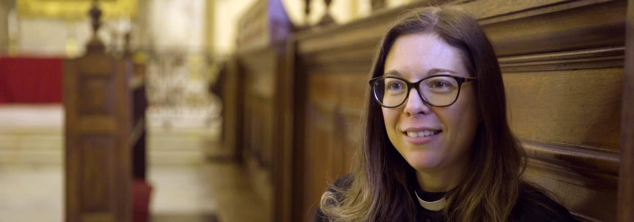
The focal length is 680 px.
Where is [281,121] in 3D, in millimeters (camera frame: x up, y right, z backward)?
(-61, -202, -3824)

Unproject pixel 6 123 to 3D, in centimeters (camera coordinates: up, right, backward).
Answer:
(-16, -380, -836)

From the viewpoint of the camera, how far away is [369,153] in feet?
3.90

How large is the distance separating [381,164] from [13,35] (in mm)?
14518

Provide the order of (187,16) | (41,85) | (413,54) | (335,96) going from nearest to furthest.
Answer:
(413,54), (335,96), (41,85), (187,16)

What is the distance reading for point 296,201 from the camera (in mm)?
3361

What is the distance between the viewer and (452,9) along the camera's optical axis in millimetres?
1099

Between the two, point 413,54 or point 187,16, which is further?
point 187,16

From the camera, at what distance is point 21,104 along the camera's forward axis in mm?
9891

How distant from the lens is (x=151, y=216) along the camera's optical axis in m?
4.84

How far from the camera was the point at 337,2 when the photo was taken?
1143 cm

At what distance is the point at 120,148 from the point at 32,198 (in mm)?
2397

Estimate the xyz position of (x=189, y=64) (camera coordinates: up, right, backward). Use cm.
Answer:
(84, -229, -1230)

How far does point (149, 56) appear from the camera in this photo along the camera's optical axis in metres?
10.8

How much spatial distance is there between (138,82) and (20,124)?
430 centimetres

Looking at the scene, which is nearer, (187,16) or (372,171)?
(372,171)

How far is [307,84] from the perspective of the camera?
3.34m

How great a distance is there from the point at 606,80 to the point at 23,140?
785 centimetres

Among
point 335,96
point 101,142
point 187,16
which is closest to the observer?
point 335,96

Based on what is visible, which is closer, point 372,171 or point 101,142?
point 372,171

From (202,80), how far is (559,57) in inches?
465

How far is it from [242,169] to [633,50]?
5.30 metres

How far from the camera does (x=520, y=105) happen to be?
1.28m
